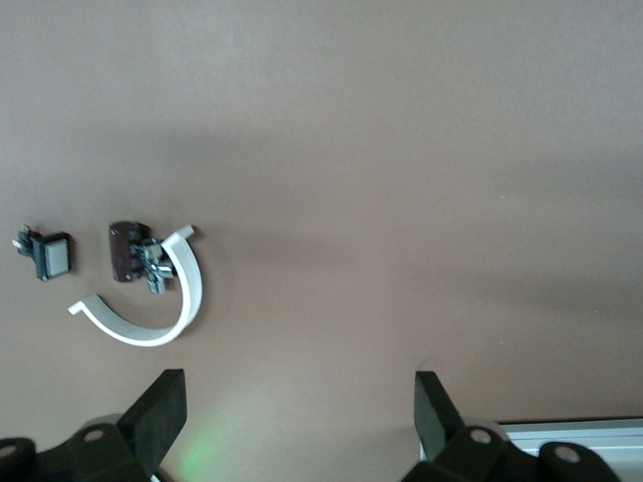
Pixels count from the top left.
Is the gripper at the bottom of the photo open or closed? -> The gripper is open.
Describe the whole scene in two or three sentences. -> A camera looks onto a plain beige-grey surface with a white curved piece and two small dark parts with metallic fittings on the left. Black gripper fingers reach in from the bottom edge, with a faint green glow between them. Part of a pale, ridged object shows in the bottom right corner.
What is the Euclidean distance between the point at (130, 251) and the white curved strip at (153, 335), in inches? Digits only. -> 4.2
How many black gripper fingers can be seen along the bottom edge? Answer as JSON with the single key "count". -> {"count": 2}
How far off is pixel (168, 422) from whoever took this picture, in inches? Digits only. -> 5.3
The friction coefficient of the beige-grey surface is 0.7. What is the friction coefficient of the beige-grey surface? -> It is 0.7.
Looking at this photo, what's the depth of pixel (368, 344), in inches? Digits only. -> 15.6
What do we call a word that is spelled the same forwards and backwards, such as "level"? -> It is called a palindrome.
